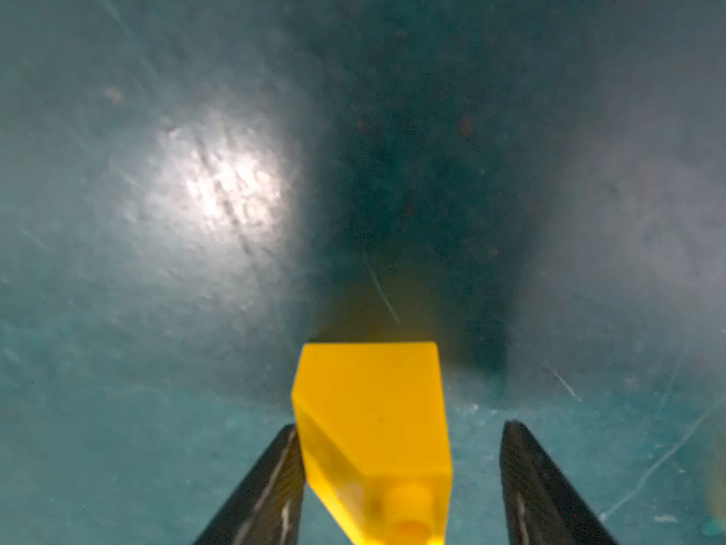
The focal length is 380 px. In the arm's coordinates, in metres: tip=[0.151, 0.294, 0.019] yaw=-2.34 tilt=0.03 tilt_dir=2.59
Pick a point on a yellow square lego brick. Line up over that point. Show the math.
Yellow square lego brick: at (374, 429)
Where the gripper would land: (395, 450)
Error right in the image ≈ -0.004 m
Error up in the image ≈ 0.023 m
Image right, in the arm's axes = (cos(yaw), sin(yaw)) = (cos(-2.34), sin(-2.34)) = (-0.696, -0.718)
Image up, in the arm's axes = (-sin(yaw), cos(yaw)) = (0.718, -0.696)
Move = error right × image right + error up × image up = -0.004 × (-0.696, -0.718) + 0.023 × (0.718, -0.696) = (0.019, -0.013) m
Target = tip + move = (0.151, 0.294) + (0.019, -0.013) = (0.170, 0.281) m
Length of the move = √(0.019² + (-0.013)²) = 0.023 m
Lined up to begin with (within 0.02 m)? 0.023 ≥ 0.02, so no
